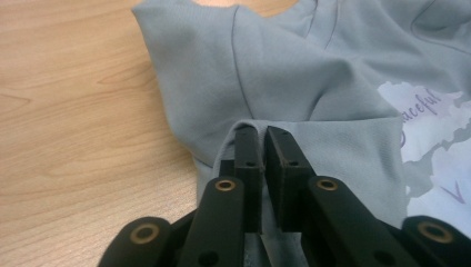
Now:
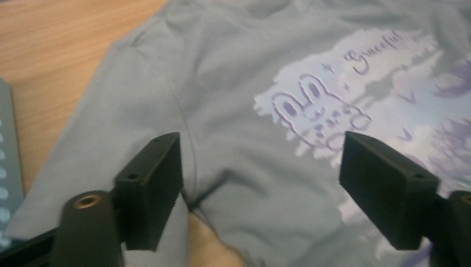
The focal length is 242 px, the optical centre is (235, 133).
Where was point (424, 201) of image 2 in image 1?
on the gripper
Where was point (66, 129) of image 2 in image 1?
out of view
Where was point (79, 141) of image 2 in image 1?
out of view
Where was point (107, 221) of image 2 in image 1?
on the gripper
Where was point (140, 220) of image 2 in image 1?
on the gripper
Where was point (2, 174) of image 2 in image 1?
out of view
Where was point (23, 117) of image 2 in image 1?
out of view
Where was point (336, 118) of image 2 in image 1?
hidden
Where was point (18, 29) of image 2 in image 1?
out of view
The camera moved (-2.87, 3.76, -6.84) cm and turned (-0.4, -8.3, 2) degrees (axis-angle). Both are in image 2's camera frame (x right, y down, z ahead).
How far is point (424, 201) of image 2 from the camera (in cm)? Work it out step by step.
Same point in image 1: it moves with the camera, so can't triangulate
Depth by eye ≈ 6.8 cm
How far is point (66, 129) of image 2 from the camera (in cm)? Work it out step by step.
Same point in image 1: out of view, so can't triangulate
Depth by eye ≈ 19.7 cm
